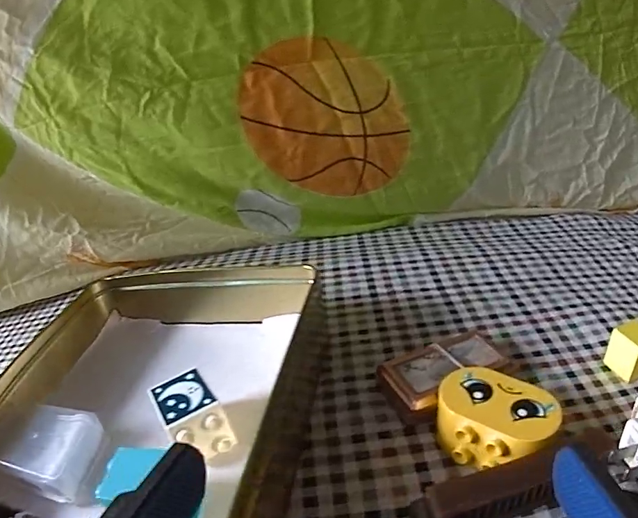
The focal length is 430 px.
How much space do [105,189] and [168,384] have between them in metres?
0.263

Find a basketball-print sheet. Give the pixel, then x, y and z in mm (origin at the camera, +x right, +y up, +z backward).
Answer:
(320,115), at (-1, 131, -372)

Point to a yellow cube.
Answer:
[633,348]

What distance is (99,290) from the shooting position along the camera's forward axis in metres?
0.320

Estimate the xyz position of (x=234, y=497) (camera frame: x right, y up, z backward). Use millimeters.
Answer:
(-31, -79, -127)

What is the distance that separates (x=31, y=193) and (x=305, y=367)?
1.190 feet

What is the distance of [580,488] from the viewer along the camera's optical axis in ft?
0.249

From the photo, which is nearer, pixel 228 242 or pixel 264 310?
pixel 264 310

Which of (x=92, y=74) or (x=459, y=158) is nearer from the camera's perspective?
(x=92, y=74)

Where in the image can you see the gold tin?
(112, 296)

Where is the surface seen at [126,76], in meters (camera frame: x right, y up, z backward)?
(-0.175, 0.168, -0.331)

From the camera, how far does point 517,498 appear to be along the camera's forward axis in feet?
0.453

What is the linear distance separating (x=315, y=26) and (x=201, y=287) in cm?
24.0

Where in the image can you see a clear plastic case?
(57, 455)

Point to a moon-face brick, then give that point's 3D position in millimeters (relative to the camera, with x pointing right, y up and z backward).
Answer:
(185, 407), at (-68, -71, -195)

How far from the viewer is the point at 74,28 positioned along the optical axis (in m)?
0.300

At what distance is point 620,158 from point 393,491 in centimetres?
47.3

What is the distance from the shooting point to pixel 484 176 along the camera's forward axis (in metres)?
0.419

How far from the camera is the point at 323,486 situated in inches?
7.19

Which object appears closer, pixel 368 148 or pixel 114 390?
pixel 114 390

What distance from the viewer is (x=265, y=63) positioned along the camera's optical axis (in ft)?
1.135

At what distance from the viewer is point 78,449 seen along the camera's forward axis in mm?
191

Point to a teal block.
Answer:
(134, 476)
